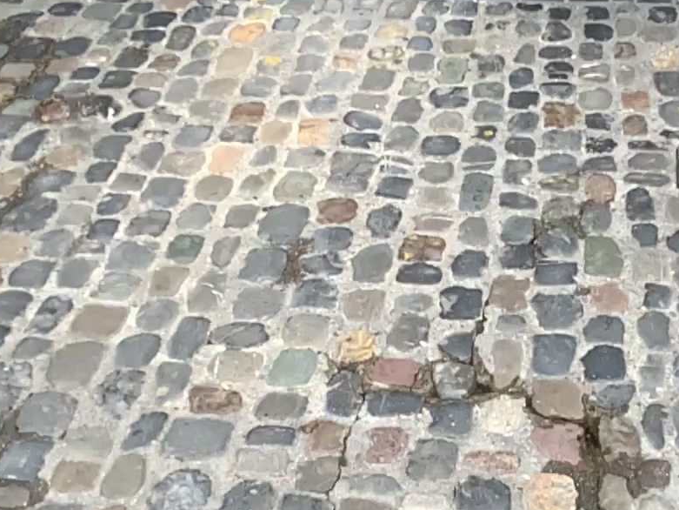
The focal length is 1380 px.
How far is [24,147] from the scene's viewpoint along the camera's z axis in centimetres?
324

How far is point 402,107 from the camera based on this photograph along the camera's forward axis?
3295mm

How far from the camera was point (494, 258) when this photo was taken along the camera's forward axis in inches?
108

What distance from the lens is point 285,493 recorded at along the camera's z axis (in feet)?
7.21

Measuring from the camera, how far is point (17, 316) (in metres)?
2.66

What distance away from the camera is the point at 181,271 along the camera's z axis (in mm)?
2766

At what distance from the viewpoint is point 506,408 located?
2.35 m

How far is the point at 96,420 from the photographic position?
238 cm

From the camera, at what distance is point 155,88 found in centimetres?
346

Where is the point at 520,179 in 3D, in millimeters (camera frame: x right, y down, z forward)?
(392, -163, 2989)
